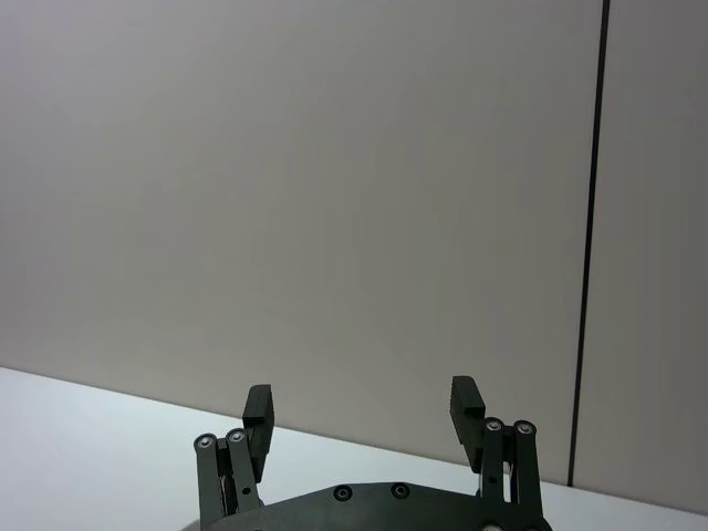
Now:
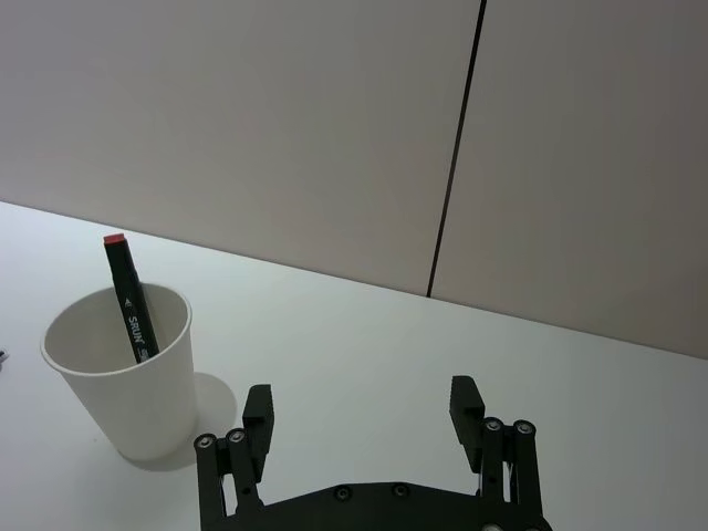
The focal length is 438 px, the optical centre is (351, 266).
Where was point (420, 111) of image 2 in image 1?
[537, 274]
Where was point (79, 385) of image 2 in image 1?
out of view
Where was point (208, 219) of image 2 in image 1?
[302, 399]
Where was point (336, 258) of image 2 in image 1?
[449, 439]
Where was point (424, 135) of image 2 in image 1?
[544, 298]
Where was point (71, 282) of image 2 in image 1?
[159, 480]
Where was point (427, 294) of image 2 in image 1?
[569, 482]
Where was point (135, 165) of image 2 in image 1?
[230, 347]
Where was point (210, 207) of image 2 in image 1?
[305, 386]
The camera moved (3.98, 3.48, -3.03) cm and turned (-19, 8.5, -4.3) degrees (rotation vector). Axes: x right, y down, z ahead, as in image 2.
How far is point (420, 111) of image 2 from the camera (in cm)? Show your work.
Same point in image 1: (537, 274)
Lens distortion: small
With the camera's turn undone = (537, 274) rotated by (19, -8.5, 4.3) degrees = (475, 139)
Shift in x = 475 − 420 = 55 px
Pixels from centre = 475 − 351 = 124 px
Depth = (focal length × move right − pixels from centre × move ahead) / shift = (438 × 3.98 − 124 × (-3.03)) / 55 = (1743.24 − (-375.72)) / 55 = 2118.96 / 55 = 38.5 cm
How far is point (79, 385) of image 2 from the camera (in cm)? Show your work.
Same point in image 1: out of view, so can't triangulate
Estimated depth ≈ 25.5 cm
